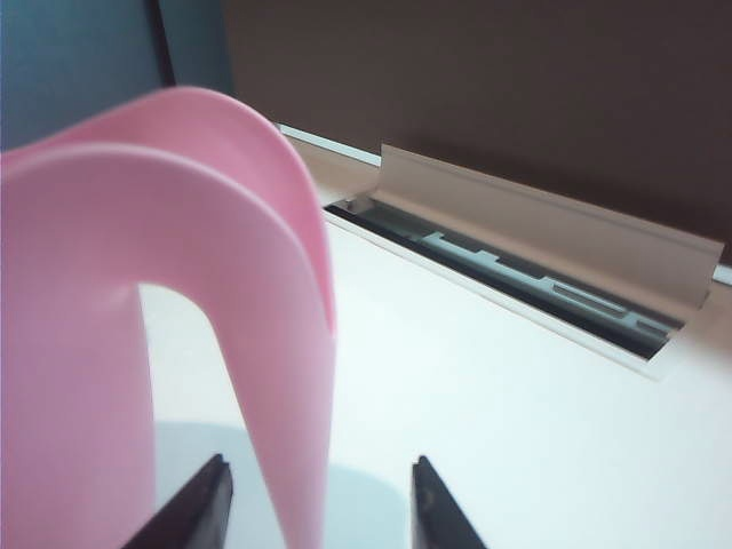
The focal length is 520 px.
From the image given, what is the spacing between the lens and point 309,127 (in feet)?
2.650

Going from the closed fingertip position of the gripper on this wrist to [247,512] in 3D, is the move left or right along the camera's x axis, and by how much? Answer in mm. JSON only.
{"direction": "left", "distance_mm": 55}

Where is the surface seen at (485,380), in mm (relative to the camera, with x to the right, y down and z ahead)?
(75, 71, 344)

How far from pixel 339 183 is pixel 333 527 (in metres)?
0.481

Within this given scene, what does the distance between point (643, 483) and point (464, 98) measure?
0.418 meters

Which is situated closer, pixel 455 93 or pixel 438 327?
pixel 438 327

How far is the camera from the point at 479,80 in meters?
0.541

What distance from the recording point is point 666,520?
0.831 feet

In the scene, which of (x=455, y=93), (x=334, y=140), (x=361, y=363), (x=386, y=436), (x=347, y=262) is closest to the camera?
(x=386, y=436)

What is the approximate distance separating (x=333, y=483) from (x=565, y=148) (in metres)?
0.377

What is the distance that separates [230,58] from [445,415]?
804mm

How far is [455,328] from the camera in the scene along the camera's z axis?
0.395 meters

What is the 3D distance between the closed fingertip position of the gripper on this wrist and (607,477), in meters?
0.236

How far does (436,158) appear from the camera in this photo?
2.057ft

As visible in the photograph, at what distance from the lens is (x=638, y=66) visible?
420 mm

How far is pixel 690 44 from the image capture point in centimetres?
38.5

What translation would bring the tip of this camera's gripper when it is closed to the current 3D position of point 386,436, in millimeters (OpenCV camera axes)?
(17, 59, 211)

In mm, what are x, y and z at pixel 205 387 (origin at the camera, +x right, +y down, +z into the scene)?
(-112, 77, 350)

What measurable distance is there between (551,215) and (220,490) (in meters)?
0.436

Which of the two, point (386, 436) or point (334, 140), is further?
point (334, 140)

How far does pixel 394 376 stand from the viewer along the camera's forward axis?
0.352 metres

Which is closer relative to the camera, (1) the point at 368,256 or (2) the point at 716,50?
(2) the point at 716,50

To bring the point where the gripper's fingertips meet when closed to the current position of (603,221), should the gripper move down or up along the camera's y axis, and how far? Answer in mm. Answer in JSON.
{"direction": "up", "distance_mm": 81}

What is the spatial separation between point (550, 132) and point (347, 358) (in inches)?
11.93

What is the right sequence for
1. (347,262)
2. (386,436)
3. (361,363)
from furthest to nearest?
(347,262) > (361,363) > (386,436)

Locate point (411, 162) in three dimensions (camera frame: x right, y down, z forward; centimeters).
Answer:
(4.4, -12.5, 59.4)

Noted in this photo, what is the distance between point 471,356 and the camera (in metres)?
0.366
